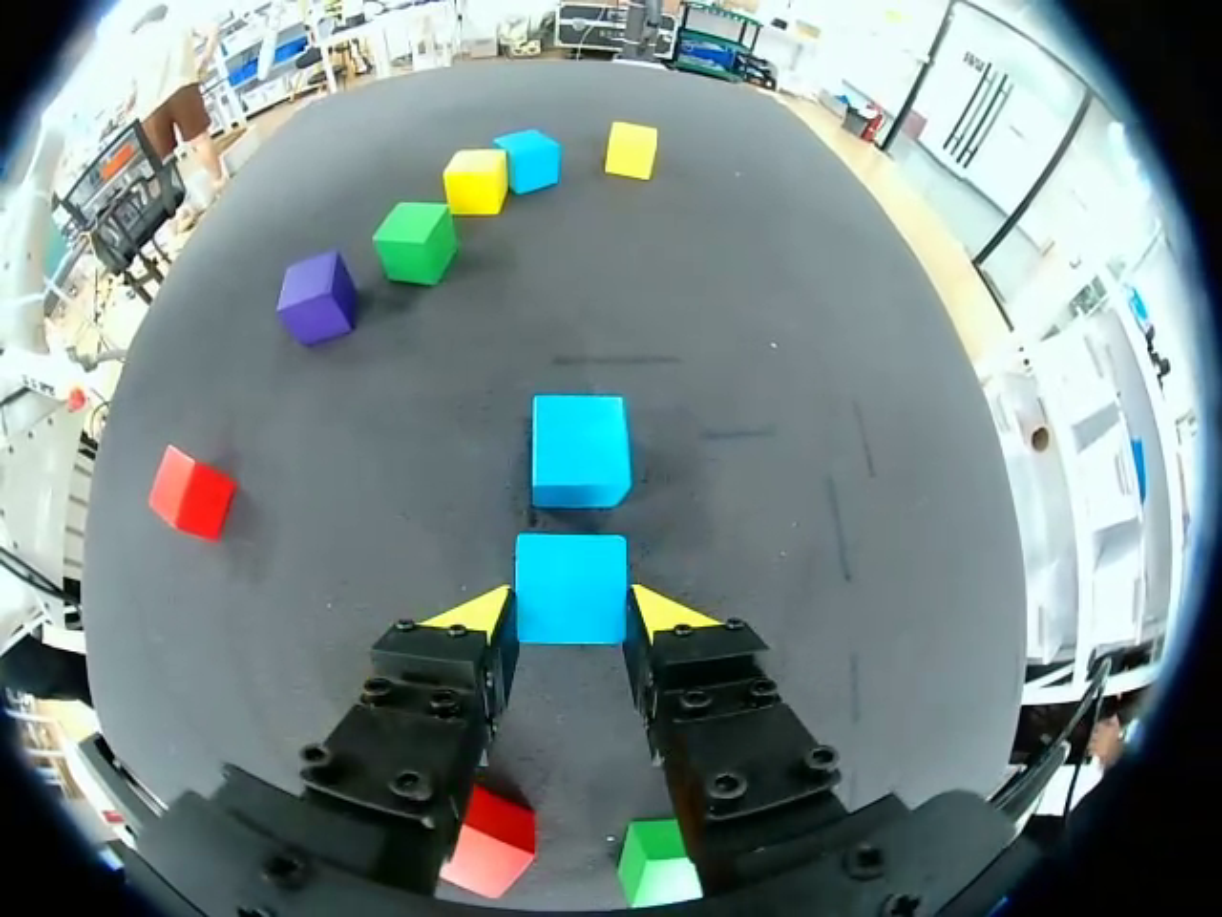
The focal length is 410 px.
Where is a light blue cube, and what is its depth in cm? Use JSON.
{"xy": [569, 577], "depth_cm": 10.1}
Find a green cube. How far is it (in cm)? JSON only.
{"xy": [413, 239], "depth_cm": 15.3}
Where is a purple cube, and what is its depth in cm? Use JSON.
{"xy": [316, 310], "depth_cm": 14.5}
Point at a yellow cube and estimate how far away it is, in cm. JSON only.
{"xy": [478, 172], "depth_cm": 17.5}
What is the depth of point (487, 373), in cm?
16.3
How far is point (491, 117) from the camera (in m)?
0.257
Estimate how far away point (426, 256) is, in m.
0.161
